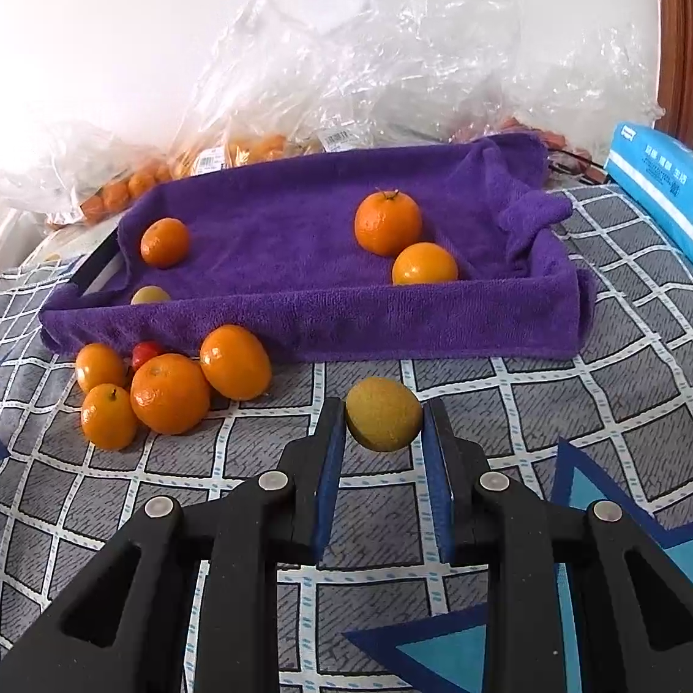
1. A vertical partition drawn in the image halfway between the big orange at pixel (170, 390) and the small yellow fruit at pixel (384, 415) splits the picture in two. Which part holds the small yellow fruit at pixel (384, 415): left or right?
Right.
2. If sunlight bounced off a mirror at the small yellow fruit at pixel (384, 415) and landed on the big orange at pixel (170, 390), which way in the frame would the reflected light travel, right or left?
Left.
